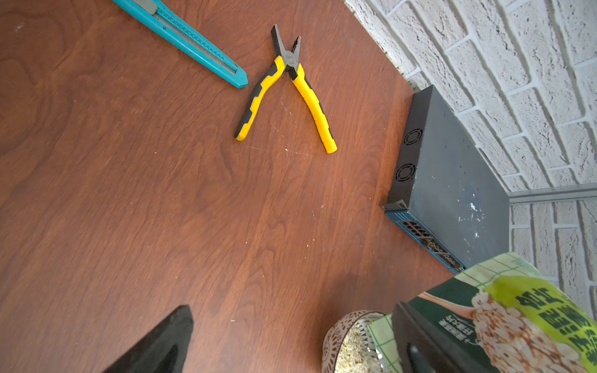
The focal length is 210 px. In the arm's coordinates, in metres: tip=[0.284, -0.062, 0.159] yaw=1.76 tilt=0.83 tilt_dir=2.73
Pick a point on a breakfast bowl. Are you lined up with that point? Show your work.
Breakfast bowl: at (335, 336)
Going straight down, the gripper lands at: (219, 267)
Offset right in the picture ≈ 0.121 m
Offset up in the picture ≈ -0.074 m
Picture right, in the arm's axes = (cos(yaw), sin(yaw)) = (cos(1.76), sin(1.76)) = (-0.188, 0.982)
Picture up, in the arm's axes = (-sin(yaw), cos(yaw)) = (-0.982, -0.188)
Move = offset right × picture right + offset up × picture up = 0.121 × (-0.188, 0.982) + (-0.074) × (-0.982, -0.188) = (0.050, 0.133) m
Goal = tip + move = (0.284, -0.062) + (0.050, 0.133) = (0.334, 0.071) m
Length of the move = √(0.050² + 0.133²) = 0.142 m
Lined up (within 0.02 m)? 0.142 ≥ 0.02, so no
